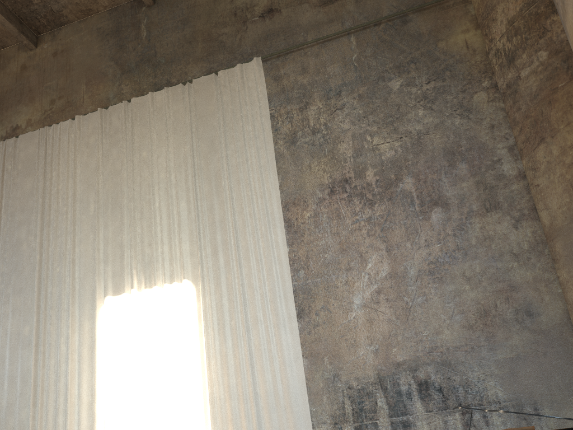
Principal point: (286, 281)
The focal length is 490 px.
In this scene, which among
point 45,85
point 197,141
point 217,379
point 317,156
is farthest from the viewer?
point 45,85

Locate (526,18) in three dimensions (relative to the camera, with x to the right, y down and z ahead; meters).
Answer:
(3.74, -4.11, 7.68)

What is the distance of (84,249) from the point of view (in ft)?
31.4

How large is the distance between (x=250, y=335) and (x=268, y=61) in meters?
5.49

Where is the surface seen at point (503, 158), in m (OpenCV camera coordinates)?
(3.48, -1.97, 7.90)

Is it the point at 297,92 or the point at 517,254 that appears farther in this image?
the point at 297,92

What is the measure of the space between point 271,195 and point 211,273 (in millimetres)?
1754

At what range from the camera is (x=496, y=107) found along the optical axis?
8.17m

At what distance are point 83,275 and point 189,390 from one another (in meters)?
3.24

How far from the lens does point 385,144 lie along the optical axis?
28.1ft

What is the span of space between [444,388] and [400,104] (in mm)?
4913

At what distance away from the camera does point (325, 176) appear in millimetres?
8720

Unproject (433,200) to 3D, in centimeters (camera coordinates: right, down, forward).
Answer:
(240, -132, 804)

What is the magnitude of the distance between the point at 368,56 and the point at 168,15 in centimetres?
482

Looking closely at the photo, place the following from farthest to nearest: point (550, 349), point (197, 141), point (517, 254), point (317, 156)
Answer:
point (197, 141), point (317, 156), point (517, 254), point (550, 349)

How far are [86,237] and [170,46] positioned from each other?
4.55 m

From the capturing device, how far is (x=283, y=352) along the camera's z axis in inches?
310

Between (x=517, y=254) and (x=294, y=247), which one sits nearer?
(x=517, y=254)

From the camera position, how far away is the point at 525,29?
7681 mm

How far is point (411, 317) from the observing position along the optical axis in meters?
7.64

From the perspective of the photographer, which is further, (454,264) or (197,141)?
(197,141)

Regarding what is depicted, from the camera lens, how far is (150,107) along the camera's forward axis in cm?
1011

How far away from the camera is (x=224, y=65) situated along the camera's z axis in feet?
33.0
